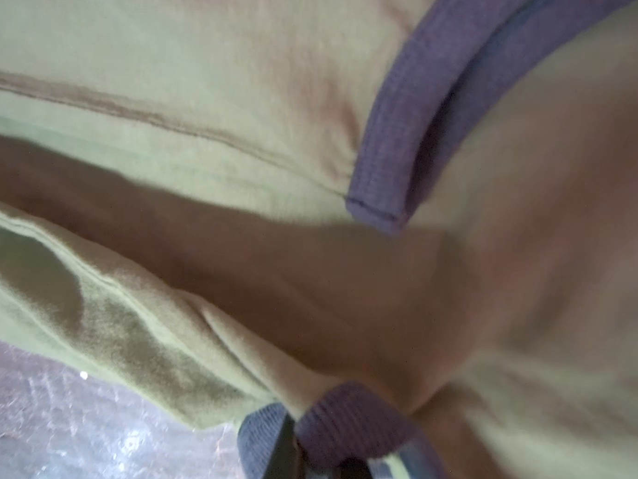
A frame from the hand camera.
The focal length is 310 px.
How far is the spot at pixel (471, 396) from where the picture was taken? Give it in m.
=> 0.113 m
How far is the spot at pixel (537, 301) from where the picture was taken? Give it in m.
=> 0.102 m
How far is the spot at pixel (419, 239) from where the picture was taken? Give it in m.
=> 0.107 m
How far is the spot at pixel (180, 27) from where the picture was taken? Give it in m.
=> 0.100 m
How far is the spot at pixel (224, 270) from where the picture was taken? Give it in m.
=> 0.123 m
